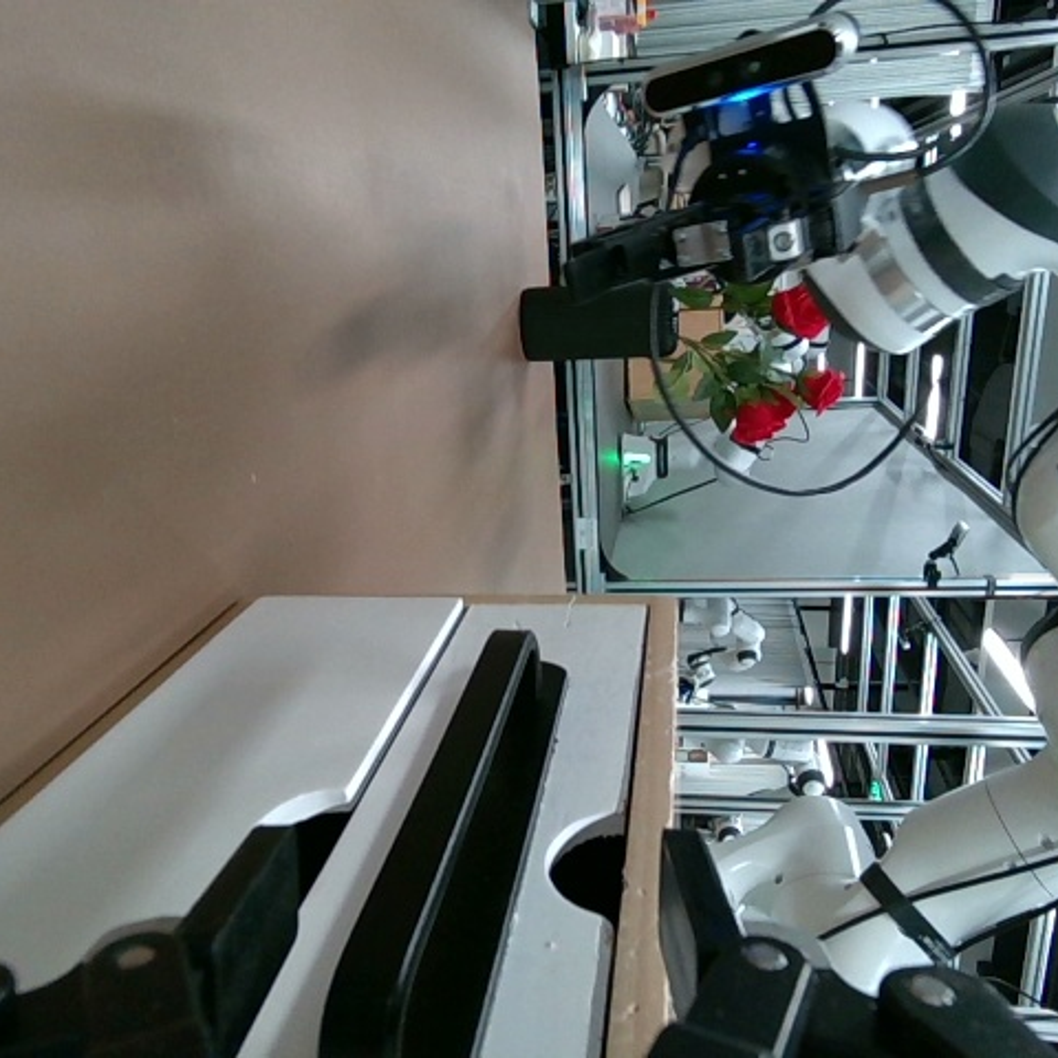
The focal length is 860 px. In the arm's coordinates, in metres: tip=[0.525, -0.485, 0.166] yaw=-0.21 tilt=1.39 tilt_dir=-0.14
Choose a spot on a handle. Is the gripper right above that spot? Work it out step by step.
Handle: at (461, 818)
Going straight down, the gripper lands: left of the picture
Error right in the picture ≈ 0.050 m
Error up in the picture ≈ -0.011 m
Picture right, in the arm's axes = (cos(yaw), sin(yaw)) = (cos(-0.21), sin(-0.21)) = (0.978, -0.208)
Picture up, in the arm's axes = (-sin(yaw), cos(yaw)) = (0.208, 0.978)
Move = error right × picture right + error up × picture up = 0.050 × (0.978, -0.208) + (-0.011) × (0.208, 0.978) = (0.047, -0.021) m
Goal = tip + move = (0.525, -0.485) + (0.047, -0.021) = (0.572, -0.506) m
Distance to move = √(0.047² + (-0.021)²) = 0.051 m
Lined up (within 0.02 m)? 0.051 ≥ 0.02, so no
